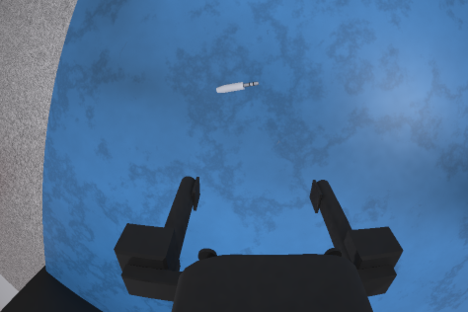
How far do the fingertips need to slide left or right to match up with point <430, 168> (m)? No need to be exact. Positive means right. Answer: 0.20
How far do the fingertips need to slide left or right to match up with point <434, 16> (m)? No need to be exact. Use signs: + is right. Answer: 0.18
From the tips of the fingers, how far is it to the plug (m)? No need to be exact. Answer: 0.12
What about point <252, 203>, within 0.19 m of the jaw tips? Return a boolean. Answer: true
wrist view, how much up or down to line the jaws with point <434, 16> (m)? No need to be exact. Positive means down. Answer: -0.11
